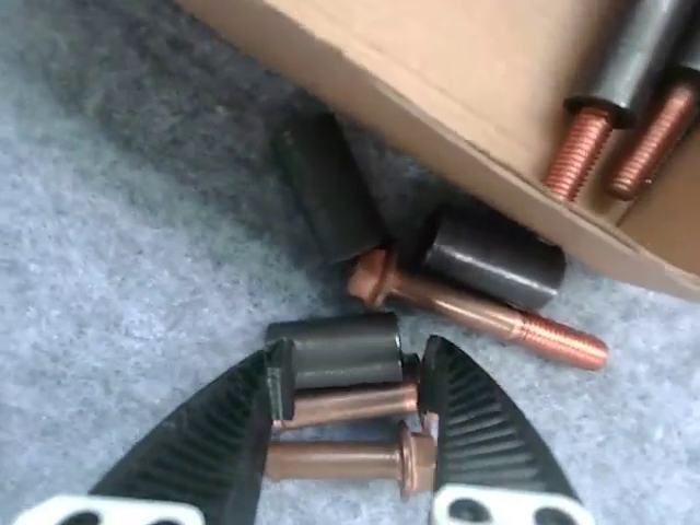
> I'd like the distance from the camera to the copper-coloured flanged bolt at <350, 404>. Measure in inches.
5.2 inches
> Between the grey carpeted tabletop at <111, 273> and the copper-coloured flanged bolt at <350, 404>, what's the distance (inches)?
2.9 inches
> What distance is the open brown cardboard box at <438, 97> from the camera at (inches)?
5.2 inches
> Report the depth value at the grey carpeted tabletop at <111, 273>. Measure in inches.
5.3 inches
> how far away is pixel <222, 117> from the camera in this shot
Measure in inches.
5.2 inches
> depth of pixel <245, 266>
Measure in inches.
5.4 inches
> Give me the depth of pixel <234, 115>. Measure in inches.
5.2 inches
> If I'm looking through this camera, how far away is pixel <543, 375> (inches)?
5.6 inches
